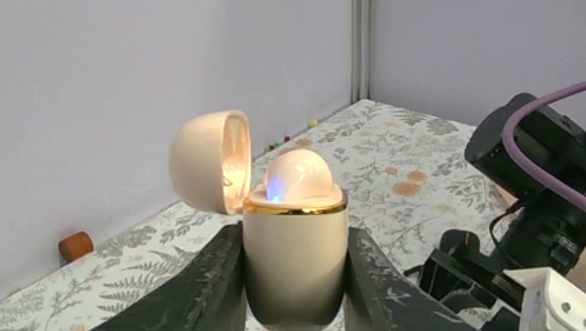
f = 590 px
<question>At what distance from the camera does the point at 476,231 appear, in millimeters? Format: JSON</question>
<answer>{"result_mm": 725}</answer>
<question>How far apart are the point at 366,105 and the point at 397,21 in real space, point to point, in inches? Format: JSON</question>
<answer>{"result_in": 6.3}</answer>
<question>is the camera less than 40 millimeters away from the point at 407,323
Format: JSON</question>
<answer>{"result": false}</answer>
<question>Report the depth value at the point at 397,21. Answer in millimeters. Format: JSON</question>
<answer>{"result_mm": 1044}</answer>
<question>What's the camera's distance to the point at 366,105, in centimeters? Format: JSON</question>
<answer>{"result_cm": 108.9}</answer>
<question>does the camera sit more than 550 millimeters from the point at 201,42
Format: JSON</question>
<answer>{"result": true}</answer>
